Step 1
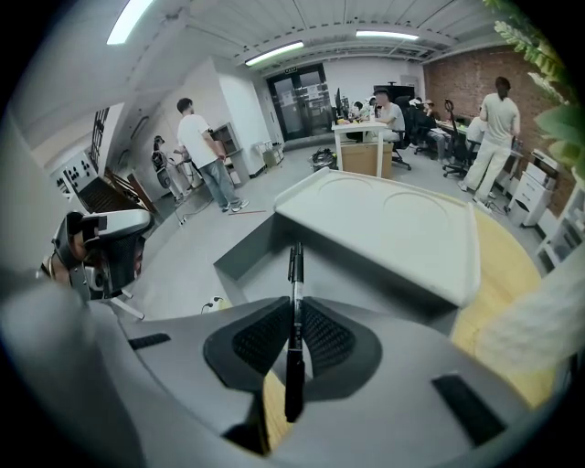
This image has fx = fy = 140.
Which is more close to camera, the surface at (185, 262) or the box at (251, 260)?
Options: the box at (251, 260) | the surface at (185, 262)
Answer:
the box at (251, 260)
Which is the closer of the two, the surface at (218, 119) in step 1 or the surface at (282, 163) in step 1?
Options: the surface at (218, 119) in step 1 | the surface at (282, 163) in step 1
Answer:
the surface at (218, 119) in step 1
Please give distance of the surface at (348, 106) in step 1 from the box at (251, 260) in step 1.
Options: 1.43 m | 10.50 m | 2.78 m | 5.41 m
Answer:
2.78 m
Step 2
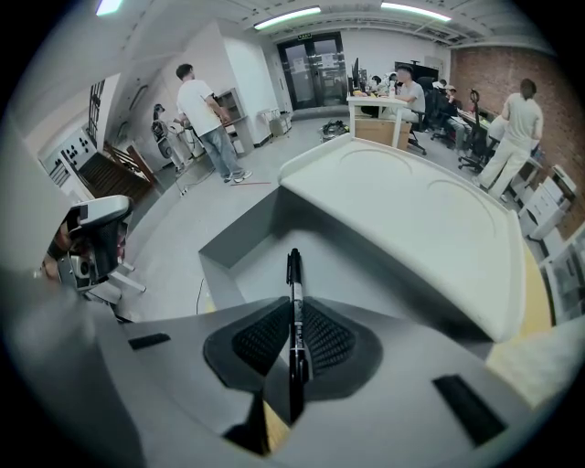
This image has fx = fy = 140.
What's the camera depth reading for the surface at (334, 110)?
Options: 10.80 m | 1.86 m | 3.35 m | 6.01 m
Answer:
3.35 m
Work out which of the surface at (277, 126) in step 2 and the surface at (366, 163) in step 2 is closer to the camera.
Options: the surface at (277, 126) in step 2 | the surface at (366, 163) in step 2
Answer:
the surface at (366, 163) in step 2
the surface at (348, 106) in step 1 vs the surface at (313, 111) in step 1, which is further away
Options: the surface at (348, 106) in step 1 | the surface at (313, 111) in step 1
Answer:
the surface at (313, 111) in step 1
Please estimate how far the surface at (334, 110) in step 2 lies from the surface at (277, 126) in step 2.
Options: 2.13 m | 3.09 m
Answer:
2.13 m
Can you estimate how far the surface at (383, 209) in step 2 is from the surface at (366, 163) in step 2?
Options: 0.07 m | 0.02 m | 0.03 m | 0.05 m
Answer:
0.07 m
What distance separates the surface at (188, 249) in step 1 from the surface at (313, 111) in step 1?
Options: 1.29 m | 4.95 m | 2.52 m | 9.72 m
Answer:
4.95 m
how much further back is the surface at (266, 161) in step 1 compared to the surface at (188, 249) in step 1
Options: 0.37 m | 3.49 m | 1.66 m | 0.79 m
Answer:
1.66 m
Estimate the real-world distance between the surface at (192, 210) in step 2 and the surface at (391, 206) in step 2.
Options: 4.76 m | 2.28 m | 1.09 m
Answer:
2.28 m
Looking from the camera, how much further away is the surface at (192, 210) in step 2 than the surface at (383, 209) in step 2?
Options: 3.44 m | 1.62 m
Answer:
1.62 m
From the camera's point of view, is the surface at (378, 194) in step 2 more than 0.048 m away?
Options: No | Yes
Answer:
Yes
